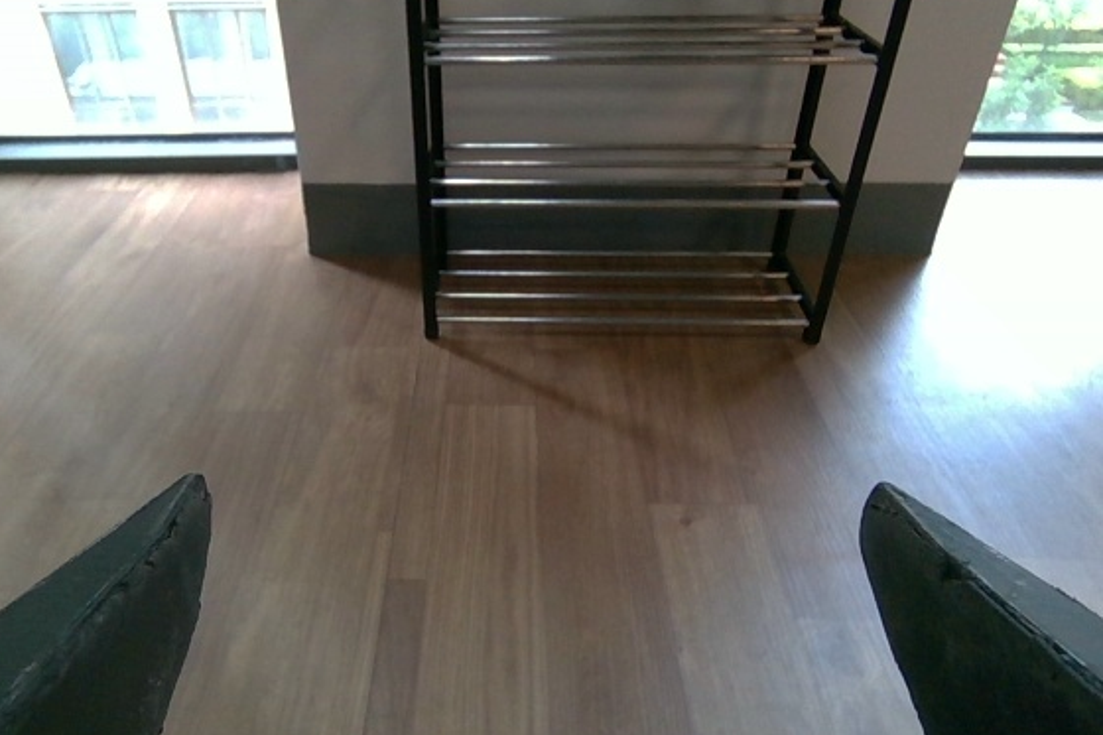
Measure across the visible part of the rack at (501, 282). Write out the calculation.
Real size ≈ 50.9 cm
Opposite edges: (412, 91), (884, 96)
Apparent size = √((884 − 412)² + (96 − 91)²) = 472 px
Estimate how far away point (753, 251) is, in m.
1.211
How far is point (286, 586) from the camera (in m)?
0.709
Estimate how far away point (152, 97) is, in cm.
155.2
